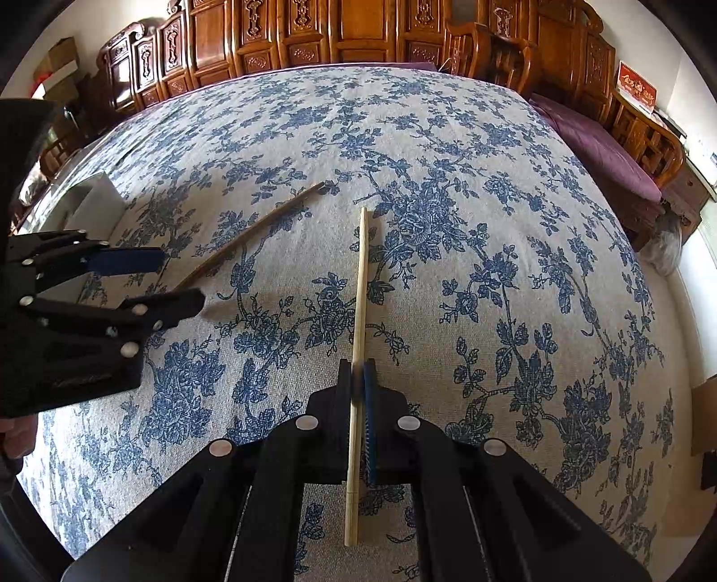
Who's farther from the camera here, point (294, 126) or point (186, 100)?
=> point (186, 100)
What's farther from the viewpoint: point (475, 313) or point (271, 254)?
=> point (271, 254)
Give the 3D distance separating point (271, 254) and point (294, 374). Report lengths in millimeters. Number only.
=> 77
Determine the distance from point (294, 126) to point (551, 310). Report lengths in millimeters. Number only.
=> 297
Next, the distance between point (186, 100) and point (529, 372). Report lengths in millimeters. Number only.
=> 735
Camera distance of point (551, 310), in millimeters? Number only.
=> 139
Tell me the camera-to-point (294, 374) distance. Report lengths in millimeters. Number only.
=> 128
